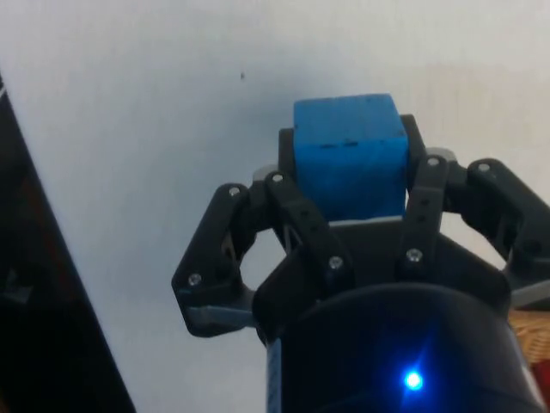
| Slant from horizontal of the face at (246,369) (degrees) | 0 |
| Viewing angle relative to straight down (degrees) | 35 |
